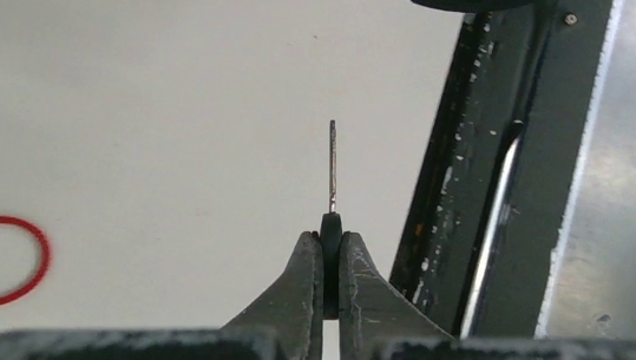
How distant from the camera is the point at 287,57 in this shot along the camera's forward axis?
1.321 feet

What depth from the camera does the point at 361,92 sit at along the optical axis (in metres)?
0.414

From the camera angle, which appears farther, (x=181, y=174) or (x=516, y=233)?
(x=516, y=233)

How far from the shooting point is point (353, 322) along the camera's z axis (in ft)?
0.272

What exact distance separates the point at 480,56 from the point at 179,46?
0.249 meters

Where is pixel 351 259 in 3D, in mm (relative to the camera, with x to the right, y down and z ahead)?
(8, 18, 118)

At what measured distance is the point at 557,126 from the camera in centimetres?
44.3

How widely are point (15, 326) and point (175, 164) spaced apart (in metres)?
0.156

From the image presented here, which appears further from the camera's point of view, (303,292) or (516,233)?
(516,233)

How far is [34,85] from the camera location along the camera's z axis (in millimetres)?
366

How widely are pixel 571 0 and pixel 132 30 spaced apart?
0.377m

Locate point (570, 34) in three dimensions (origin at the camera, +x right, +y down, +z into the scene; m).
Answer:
(0.229, -0.132, 0.448)

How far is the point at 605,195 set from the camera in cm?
45.4

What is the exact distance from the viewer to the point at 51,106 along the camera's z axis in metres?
0.368

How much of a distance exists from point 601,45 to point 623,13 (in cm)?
4.3

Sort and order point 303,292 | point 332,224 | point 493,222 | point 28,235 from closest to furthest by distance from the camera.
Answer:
point 303,292 < point 332,224 < point 28,235 < point 493,222

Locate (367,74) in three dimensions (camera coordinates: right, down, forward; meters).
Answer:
(0.041, -0.086, 0.415)

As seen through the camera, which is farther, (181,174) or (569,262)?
(569,262)

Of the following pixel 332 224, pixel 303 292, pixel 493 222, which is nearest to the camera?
pixel 303 292

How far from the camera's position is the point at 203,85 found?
389mm

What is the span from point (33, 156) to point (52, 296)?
0.100 metres

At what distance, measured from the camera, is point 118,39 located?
37.8 cm

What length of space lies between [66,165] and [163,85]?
89 mm
